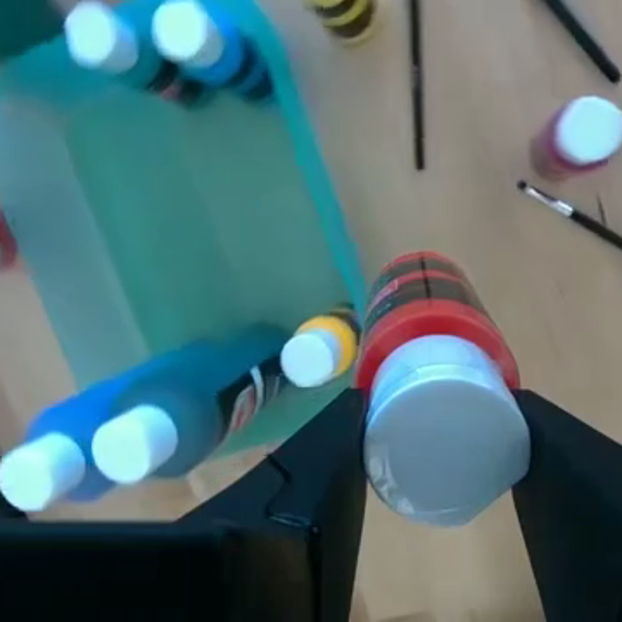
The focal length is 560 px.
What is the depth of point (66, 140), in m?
0.382
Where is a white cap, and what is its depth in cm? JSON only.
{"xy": [42, 469], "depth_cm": 23.8}
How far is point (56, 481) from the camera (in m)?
0.241
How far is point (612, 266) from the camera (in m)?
0.341
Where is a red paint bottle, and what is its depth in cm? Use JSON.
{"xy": [579, 139], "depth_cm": 24.0}
